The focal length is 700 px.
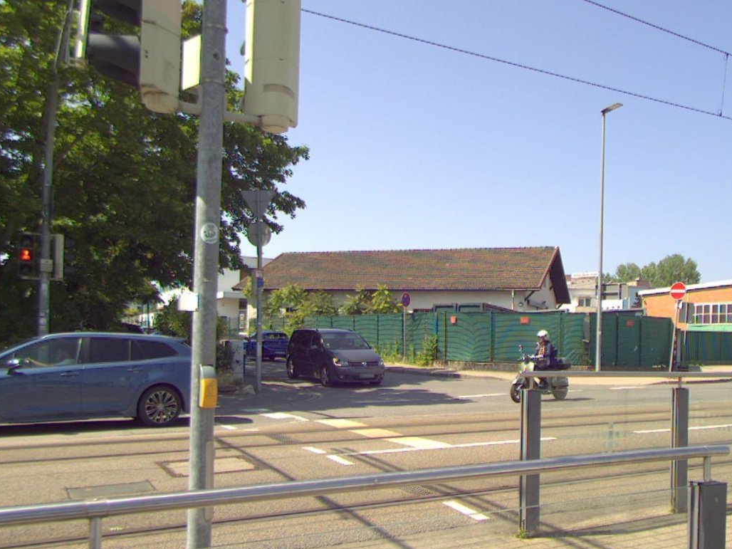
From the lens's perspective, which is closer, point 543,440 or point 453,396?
point 543,440

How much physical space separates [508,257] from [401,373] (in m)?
25.3

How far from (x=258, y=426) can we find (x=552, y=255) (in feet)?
140

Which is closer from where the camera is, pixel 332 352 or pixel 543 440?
pixel 543 440

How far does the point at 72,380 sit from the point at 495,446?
6302 millimetres

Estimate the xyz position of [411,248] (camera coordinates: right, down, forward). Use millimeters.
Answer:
(3369, -1810, 51702)

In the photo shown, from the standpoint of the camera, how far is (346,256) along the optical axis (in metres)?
52.2

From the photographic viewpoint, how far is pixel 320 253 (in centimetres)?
5415

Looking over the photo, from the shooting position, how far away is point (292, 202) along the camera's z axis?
2494cm

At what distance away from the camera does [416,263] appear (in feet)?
158

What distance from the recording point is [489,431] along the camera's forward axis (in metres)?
9.09

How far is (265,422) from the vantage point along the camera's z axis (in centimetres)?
1048

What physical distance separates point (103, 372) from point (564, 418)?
7.10 m

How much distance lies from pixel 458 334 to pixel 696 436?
59.0ft

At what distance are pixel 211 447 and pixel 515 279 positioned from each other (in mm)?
36324

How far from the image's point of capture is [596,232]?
81.3ft

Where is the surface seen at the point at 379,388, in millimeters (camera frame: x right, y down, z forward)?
(376, 2862, 18105)

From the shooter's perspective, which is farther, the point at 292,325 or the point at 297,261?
the point at 297,261

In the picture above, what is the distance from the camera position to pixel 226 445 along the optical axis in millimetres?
7828

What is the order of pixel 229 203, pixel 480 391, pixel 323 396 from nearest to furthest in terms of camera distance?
1. pixel 323 396
2. pixel 480 391
3. pixel 229 203

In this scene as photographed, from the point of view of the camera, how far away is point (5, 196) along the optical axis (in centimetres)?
1385

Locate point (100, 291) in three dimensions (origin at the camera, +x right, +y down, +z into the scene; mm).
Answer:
(-6694, 442, 18078)

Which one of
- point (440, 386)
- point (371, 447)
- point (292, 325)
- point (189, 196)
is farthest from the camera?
point (292, 325)
